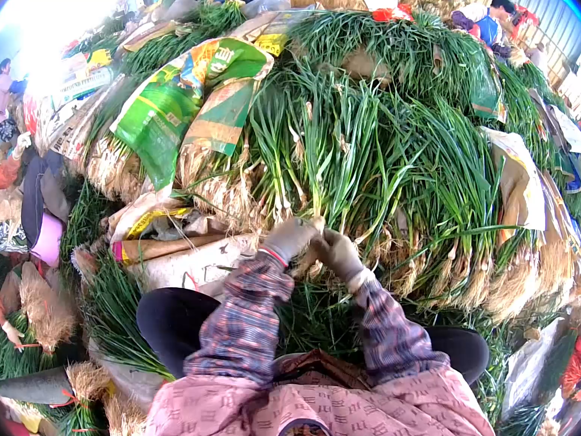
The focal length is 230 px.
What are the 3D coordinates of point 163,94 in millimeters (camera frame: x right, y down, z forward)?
(-485, -471, 690)

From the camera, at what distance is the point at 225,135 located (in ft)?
2.025

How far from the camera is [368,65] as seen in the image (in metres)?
0.803

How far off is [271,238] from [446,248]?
460mm

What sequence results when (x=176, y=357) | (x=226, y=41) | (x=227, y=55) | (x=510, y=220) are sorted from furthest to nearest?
1. (x=227, y=55)
2. (x=226, y=41)
3. (x=510, y=220)
4. (x=176, y=357)

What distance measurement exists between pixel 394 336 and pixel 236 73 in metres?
0.935

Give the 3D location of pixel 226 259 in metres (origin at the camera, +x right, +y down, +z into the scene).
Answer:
(-0.190, 0.122, 0.665)

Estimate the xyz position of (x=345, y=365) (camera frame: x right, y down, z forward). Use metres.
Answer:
(0.107, 0.290, 0.378)

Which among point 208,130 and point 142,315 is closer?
point 142,315

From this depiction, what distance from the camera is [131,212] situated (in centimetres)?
65.0

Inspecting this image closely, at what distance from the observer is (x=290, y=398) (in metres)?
0.217

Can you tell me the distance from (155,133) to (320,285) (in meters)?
0.765

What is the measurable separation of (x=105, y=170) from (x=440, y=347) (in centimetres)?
124.5

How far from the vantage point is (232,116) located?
65.7cm

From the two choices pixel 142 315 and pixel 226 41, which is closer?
pixel 142 315

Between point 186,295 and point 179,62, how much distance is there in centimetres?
80.3

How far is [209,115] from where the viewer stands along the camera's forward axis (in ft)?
2.141

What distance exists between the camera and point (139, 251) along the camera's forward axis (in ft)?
2.168

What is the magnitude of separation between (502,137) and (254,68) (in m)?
0.971

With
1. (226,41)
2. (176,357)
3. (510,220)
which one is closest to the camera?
(176,357)

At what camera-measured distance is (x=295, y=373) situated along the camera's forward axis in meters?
0.370

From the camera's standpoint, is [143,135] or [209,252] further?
[143,135]

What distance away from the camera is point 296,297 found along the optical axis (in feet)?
2.304
